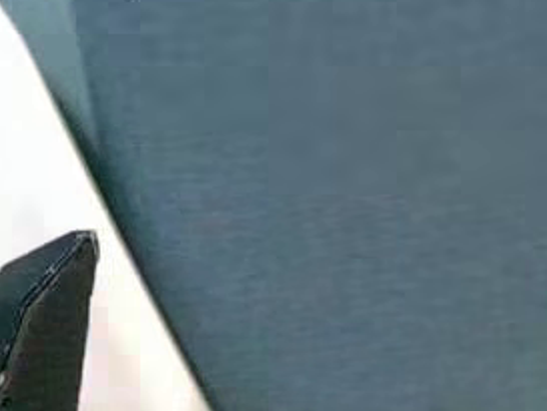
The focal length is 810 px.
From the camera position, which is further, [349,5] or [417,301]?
[417,301]

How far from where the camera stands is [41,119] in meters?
0.21

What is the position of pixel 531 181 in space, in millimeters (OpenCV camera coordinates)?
(72, -7, 228)

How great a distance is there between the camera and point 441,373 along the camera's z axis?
0.26 m

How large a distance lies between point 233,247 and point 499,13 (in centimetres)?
9.2

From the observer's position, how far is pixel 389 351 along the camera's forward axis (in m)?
0.25

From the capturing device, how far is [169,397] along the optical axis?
9.08 inches

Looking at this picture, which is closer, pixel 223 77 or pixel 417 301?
pixel 223 77

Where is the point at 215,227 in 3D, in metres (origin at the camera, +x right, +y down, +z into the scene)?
(-0.015, 0.006, 0.220)

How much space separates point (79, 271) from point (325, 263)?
0.13 metres

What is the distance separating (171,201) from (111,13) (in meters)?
0.05

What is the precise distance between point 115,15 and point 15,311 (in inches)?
4.54

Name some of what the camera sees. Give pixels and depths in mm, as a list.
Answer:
- blue headboard [469,83]: 210 mm

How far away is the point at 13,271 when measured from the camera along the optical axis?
0.10 metres

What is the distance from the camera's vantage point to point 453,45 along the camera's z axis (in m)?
0.20

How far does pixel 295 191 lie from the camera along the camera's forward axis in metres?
0.22

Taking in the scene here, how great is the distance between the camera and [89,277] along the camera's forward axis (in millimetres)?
108
